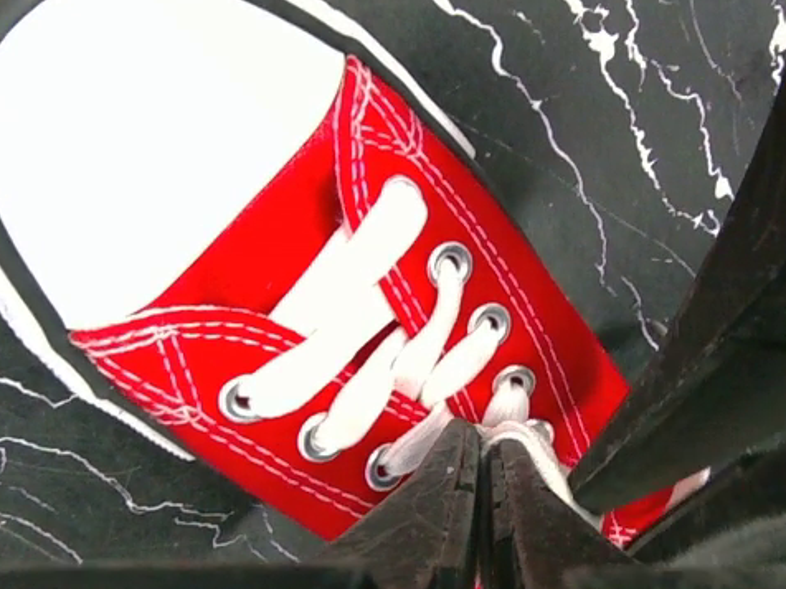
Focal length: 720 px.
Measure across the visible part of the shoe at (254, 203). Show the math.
Physical size ≈ 8.4 cm
Edges: (61, 378), (403, 70)
Size in the image = √((403 − 61)² + (378 − 70)²) = 460 px
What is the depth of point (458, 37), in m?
0.179
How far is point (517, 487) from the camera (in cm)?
10.8
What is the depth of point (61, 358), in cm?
11.6
